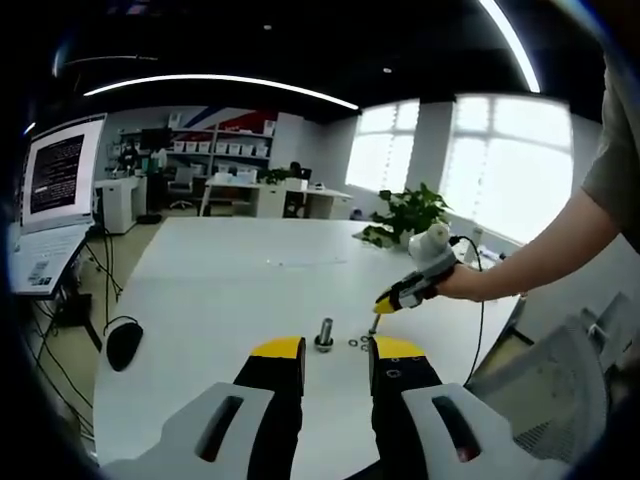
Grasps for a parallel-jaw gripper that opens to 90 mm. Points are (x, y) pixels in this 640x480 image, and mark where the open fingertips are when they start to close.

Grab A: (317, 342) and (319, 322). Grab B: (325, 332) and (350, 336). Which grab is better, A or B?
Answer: A

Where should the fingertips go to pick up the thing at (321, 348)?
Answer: [[314, 334], [336, 333]]

